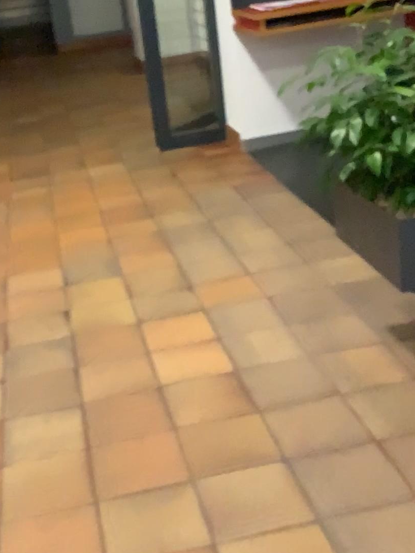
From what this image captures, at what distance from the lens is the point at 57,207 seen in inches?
177

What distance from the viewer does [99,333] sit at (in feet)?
9.98

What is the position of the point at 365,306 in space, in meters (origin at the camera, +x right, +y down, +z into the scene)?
(0.57, 0.11, 3.00)

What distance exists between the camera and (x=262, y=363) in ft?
8.86

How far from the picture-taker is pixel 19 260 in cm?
382

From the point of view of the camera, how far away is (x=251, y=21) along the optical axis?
15.3 ft

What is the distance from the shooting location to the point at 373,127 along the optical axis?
87.9 inches

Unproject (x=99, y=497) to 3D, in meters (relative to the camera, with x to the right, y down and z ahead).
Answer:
(-0.28, 0.57, 2.15)

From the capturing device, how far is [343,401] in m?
2.45

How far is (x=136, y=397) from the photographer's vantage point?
259 cm

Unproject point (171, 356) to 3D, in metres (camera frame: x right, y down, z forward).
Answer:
(-0.12, 0.27, 2.82)

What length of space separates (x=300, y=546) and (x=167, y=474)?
44cm

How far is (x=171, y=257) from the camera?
3.67 m
